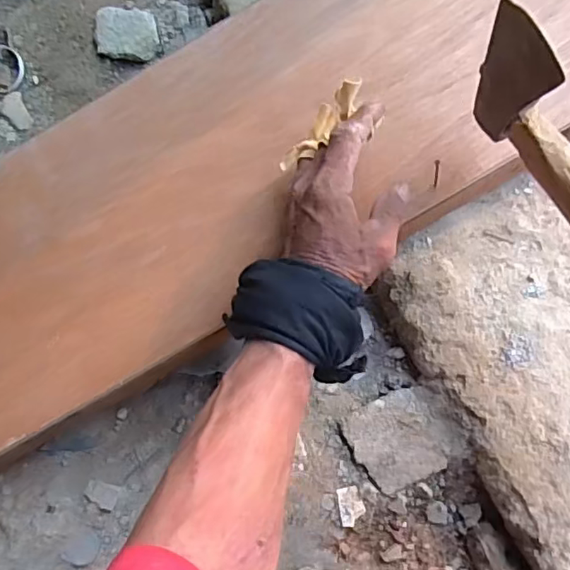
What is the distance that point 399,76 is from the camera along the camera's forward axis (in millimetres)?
481

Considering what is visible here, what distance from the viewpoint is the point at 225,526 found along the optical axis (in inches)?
10.86

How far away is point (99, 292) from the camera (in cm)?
46.9

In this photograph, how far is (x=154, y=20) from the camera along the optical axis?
63.4 cm

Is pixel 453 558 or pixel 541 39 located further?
pixel 453 558

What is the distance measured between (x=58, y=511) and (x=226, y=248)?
0.307 metres

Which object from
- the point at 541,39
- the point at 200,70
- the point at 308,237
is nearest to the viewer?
the point at 541,39

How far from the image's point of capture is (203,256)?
0.463 meters

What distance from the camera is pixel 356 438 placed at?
1.633ft

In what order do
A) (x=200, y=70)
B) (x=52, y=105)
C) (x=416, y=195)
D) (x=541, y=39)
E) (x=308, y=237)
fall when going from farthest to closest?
(x=52, y=105), (x=200, y=70), (x=416, y=195), (x=308, y=237), (x=541, y=39)

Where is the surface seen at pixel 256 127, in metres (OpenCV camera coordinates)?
(-0.024, -0.134, 0.478)

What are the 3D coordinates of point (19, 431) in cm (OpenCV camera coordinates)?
(-21.9, 12.1, 45.1)

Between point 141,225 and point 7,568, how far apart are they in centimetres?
34.9

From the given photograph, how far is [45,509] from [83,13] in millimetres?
548

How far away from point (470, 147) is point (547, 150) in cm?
10.0

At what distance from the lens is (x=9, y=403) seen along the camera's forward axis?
45.9 cm

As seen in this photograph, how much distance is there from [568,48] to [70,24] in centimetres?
53.3

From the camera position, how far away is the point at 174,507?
27.9cm

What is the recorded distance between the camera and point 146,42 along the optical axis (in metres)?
0.629

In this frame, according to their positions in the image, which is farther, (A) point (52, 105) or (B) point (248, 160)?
(A) point (52, 105)

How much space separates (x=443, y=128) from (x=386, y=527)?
1.137 ft

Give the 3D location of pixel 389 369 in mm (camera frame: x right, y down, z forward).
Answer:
(97, 79, 515)
